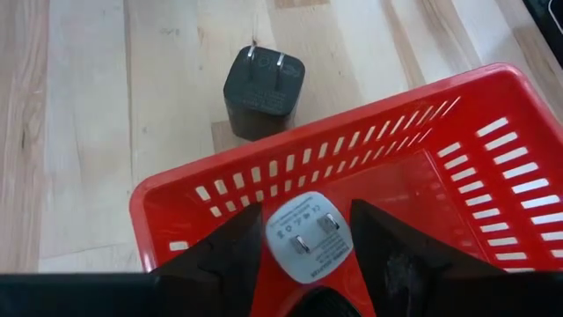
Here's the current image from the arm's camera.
Query: Is the black plug charger too wide to fit in a gripper that opens to 1.4 centimetres? Write 1 for yes and 0 for no.
Result: 1
Query: In the image, is the black plug charger down or up with respect to the red tray at <493, 167>?
Result: up
Query: Pick the red tray at <493, 167> as your reference: is the black plug charger to the left or to the right in the frame?
Result: left
